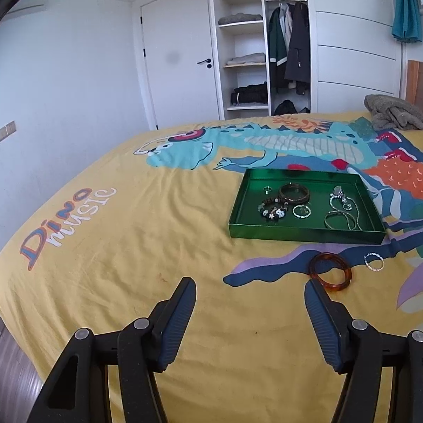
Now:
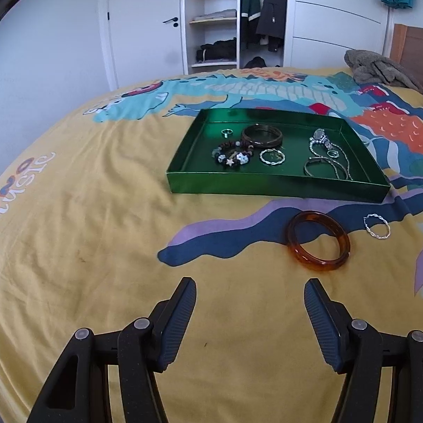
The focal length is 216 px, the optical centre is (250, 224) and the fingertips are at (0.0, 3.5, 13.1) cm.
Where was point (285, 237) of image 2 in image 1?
[308, 269]
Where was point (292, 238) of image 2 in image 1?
[312, 270]
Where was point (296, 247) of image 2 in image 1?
[314, 276]
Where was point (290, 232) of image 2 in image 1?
[311, 266]
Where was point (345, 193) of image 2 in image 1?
[353, 238]
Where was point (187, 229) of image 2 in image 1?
[244, 263]
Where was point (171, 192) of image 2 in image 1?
[230, 237]
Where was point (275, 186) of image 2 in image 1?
[303, 235]
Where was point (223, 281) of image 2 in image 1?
[267, 296]
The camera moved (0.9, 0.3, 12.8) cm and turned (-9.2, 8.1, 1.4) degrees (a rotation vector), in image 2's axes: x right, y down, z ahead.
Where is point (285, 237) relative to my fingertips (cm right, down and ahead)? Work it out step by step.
In image 1: (308, 269)
Lens distortion: small
Without the rotation = (308, 269) rotated by (9.2, -8.1, -1.4) degrees = (276, 232)
Parallax in x = 276 - 285 = -9 px, too small to triangulate
Depth by eye ≈ 22.4 cm
Right of the camera = (x - centre x) × depth / focal length = (285 - 250) × 22.4 / 216 = 3.6 cm
Down from the camera = (y - centre y) × depth / focal length = (237 - 224) × 22.4 / 216 = 1.3 cm
From the fingertips = (right, down, depth) - fingertips = (3.6, 1.3, 22.4) - (0.0, 3.5, 13.1) = (3.6, -2.2, 9.3) cm
Would closing now pinch that exact spot? no
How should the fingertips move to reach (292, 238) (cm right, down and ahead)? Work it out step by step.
In image 1: (312, 270)
Lens distortion: too large to triangulate
Depth by eye ≈ 21.9 cm
Right of the camera = (x - centre x) × depth / focal length = (292 - 250) × 21.9 / 216 = 4.3 cm
Down from the camera = (y - centre y) × depth / focal length = (238 - 224) × 21.9 / 216 = 1.4 cm
From the fingertips = (right, down, depth) - fingertips = (4.3, 1.4, 21.9) - (0.0, 3.5, 13.1) = (4.3, -2.1, 8.8) cm
Would closing now pinch that exact spot? no
